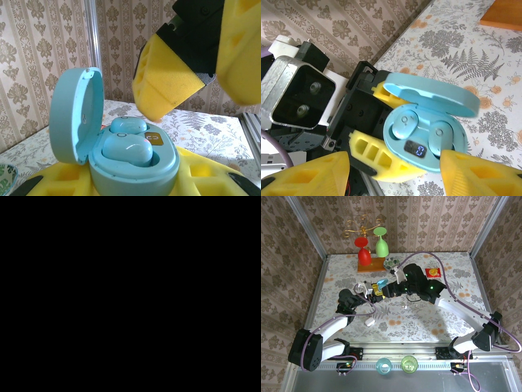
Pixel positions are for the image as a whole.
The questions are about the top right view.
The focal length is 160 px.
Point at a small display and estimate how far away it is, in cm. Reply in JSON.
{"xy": [414, 149], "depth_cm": 10.2}
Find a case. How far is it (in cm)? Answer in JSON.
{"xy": [428, 139], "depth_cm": 10.0}
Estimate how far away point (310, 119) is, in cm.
13.3
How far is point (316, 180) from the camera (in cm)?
6.2
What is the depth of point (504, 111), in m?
0.33
